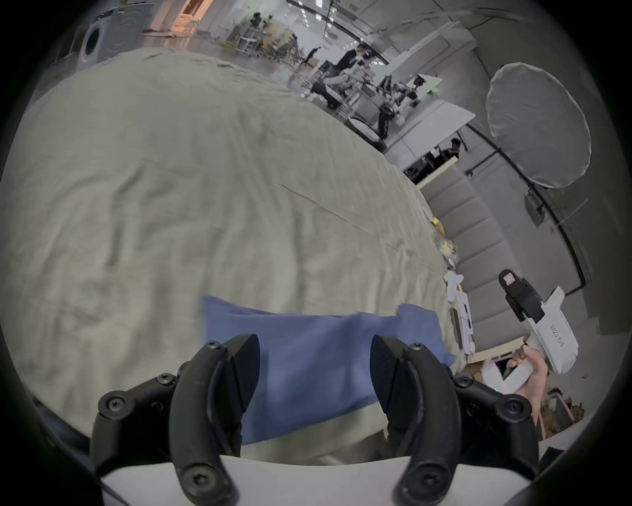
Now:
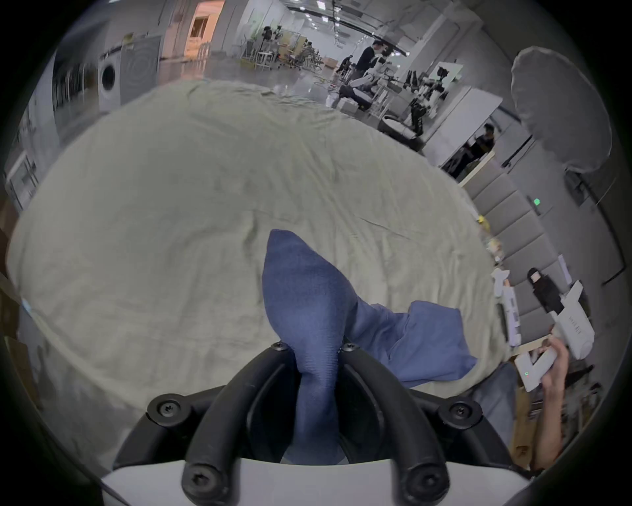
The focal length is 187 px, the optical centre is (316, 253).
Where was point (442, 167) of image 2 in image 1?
[402, 171]
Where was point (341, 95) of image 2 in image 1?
[312, 91]
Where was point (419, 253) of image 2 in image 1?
[356, 238]
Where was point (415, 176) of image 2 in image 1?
[366, 164]
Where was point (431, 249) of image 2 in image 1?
[372, 236]
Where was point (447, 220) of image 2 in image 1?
[397, 212]
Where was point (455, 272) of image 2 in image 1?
[402, 267]
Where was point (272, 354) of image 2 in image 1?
on the gripper
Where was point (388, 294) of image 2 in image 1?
[299, 280]
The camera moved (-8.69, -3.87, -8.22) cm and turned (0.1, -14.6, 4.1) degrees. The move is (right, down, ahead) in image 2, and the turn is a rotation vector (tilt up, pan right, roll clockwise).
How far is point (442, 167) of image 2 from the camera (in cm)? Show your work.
Same point in image 1: (402, 171)
Lens distortion: too large to triangulate
Estimated depth ~ 225.2 cm
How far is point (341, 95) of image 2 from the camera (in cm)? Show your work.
Same point in image 1: (312, 91)
Lens distortion: too large to triangulate
Estimated depth ~ 276.1 cm
